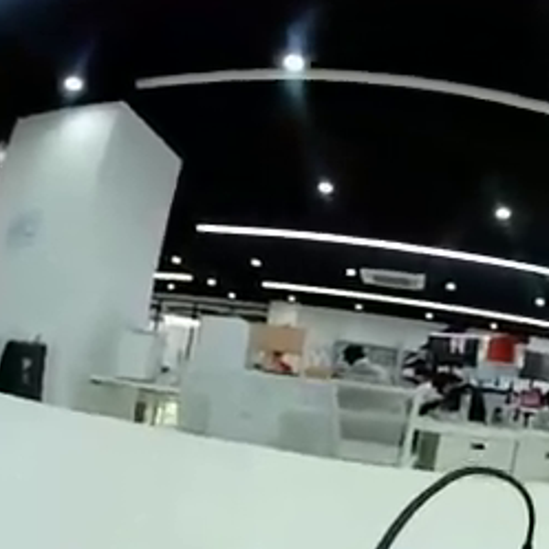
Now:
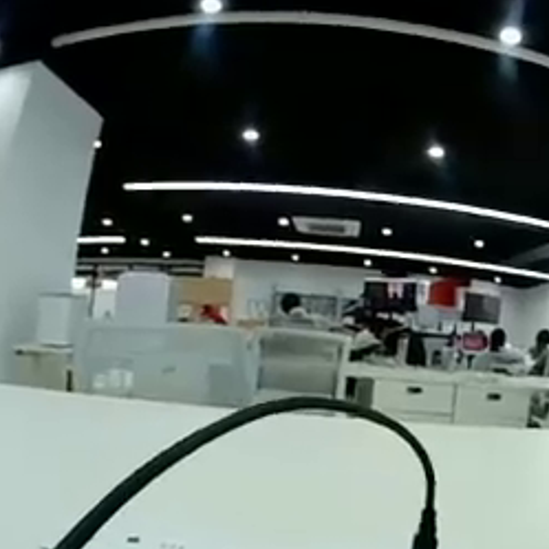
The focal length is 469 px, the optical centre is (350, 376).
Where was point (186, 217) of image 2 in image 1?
[254, 261]
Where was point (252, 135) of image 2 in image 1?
[326, 187]
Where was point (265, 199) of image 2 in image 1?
[334, 249]
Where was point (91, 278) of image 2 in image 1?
[155, 312]
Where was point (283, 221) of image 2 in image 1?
[350, 271]
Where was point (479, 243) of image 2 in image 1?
[539, 301]
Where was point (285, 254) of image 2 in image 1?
[349, 303]
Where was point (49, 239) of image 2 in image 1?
[126, 274]
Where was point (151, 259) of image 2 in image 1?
[216, 298]
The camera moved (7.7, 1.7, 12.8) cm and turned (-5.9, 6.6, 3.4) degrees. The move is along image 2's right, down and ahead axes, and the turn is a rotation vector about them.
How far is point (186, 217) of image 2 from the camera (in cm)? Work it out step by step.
Match in image 1: (254, 261)
Lens distortion: too large to triangulate
Estimated depth ≈ 501.8 cm
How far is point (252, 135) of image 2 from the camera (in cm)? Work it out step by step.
Match in image 1: (326, 187)
Lens distortion: too large to triangulate
Estimated depth ≈ 411.5 cm
